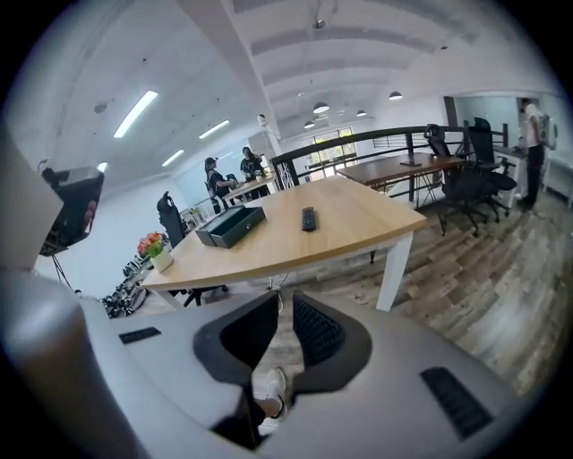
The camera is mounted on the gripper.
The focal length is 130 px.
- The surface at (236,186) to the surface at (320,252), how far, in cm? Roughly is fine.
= 295
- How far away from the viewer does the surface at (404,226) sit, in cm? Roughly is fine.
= 28
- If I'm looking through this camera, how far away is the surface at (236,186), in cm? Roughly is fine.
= 283
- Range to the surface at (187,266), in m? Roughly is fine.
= 0.47
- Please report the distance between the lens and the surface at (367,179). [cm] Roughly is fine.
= 70
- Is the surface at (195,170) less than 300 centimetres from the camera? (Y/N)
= N
